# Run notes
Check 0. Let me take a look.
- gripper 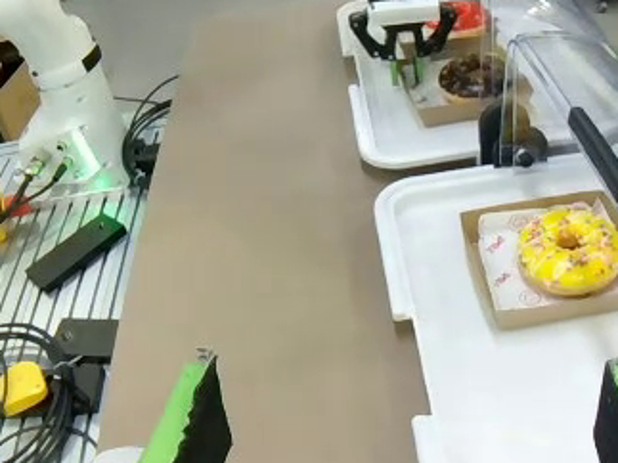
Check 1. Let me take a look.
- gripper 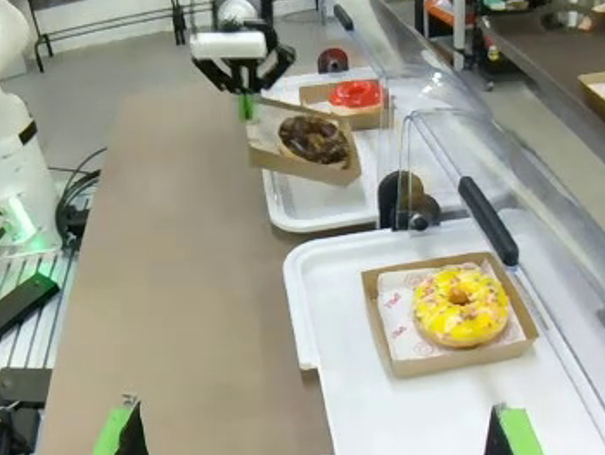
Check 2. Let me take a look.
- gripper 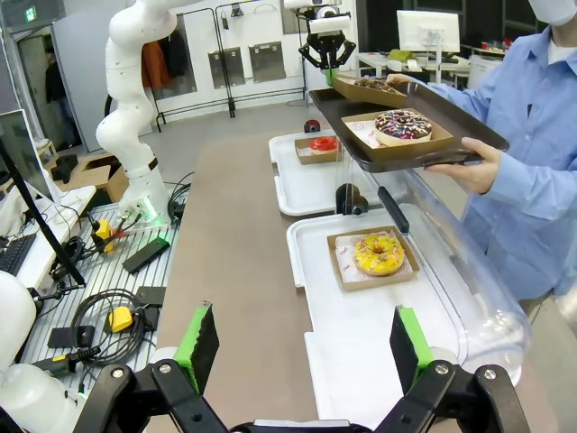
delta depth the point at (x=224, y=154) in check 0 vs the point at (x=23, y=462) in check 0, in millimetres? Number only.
136
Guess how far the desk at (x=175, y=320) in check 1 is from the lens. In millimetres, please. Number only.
656
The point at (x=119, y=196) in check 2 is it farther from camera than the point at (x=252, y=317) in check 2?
yes
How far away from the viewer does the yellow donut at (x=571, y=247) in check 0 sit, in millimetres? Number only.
574
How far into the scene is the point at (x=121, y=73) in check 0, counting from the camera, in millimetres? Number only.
2912
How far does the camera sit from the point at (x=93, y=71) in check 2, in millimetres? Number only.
3257
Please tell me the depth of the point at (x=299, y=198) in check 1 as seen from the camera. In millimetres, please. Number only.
807
